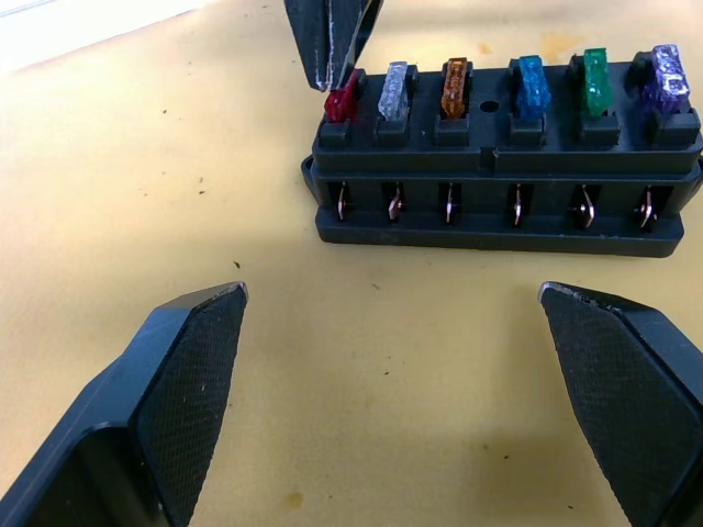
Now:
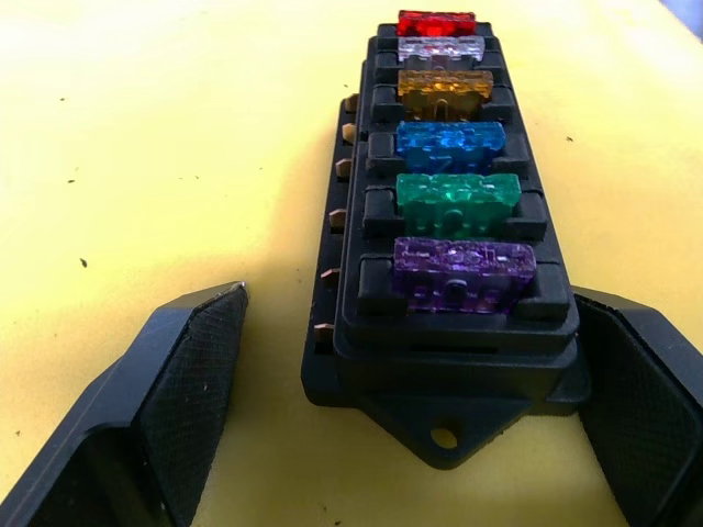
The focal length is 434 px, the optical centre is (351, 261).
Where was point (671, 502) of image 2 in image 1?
on the gripper
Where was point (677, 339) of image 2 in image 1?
on the gripper
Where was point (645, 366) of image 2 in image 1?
on the gripper
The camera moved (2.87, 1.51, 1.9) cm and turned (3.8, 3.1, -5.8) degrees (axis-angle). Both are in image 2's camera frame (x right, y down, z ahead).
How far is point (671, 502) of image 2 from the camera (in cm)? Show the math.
Match in image 1: it moves with the camera, so can't triangulate
Estimated depth ≈ 6.3 cm
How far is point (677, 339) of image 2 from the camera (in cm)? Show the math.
Match in image 1: it moves with the camera, so can't triangulate
Estimated depth ≈ 6.9 cm
